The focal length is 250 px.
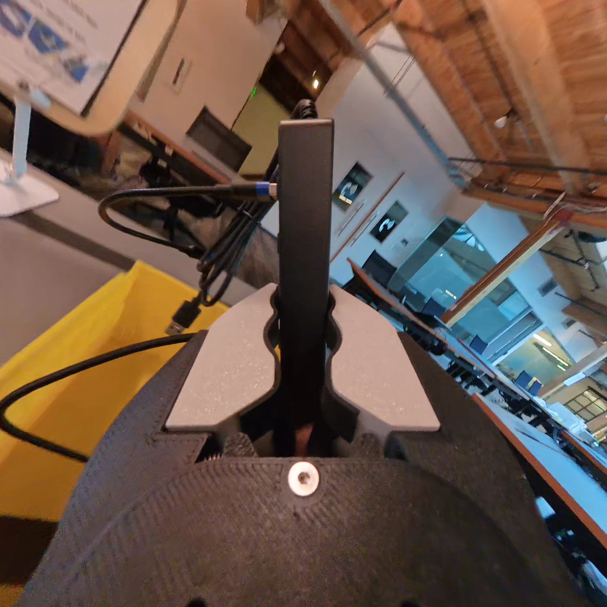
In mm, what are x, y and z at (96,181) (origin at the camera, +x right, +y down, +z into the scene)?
(-1660, -979, 2046)

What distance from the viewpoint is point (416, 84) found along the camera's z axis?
391.3cm

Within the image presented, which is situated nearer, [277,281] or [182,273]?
[182,273]

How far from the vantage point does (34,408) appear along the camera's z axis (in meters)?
0.192

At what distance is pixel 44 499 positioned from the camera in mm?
173

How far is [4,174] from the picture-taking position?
38.7 cm

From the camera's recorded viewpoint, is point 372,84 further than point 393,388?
Yes

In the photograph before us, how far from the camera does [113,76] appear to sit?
1.042ft

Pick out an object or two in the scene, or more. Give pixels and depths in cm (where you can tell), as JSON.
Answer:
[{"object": "bundled cable", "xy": [226, 249]}, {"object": "blue-ringed plug", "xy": [262, 190], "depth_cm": 10.8}, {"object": "long black USB hub", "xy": [305, 203], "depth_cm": 9.9}, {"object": "yellow bin", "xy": [65, 377]}]

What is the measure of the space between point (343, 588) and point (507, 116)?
4.825 meters

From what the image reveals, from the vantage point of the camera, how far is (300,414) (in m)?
0.122

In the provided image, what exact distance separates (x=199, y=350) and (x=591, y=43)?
4.029m

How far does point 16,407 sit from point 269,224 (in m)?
4.802

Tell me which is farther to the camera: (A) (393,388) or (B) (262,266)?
(B) (262,266)

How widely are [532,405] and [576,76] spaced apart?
4210mm

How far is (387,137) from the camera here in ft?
14.131

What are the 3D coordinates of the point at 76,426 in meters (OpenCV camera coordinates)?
(-0.190, 0.102, 0.212)

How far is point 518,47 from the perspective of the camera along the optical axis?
2382 mm
